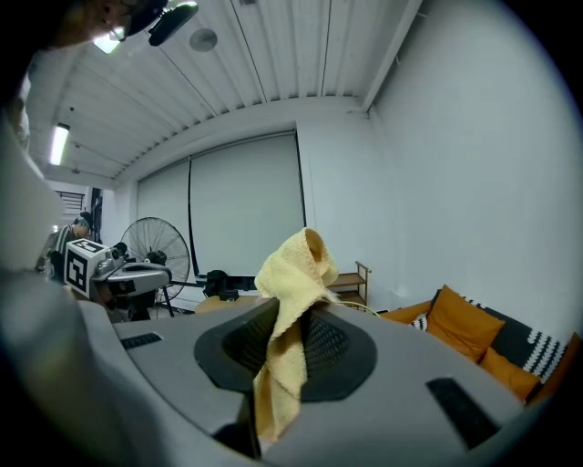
Check whether the distance from the camera to the point at (409, 175) exceeds 2ft.
Answer:
Yes
Tell me the distance between the camera and the point at (323, 190). Answer in feet. Digits only.
Answer:
5.1
So how far away from us is the point at (342, 224) in this picture? Answer in feet. Digits only.
Answer:
5.0
Distance of the point at (323, 190) relative to the point at (368, 243)? Answer in feet. Digits only.
Answer:
2.7
Estimate depth: the point at (297, 184). Answer in feet. Digits only.
Answer:
5.8
Estimate depth: the point at (303, 183). Answer in feet. Digits only.
Answer:
5.1
The point at (368, 243) — depth? Answer in feet. Digits only.
Answer:
5.0
Let me know the depth of the point at (311, 225). Answer in feet. Digits only.
Answer:
5.1
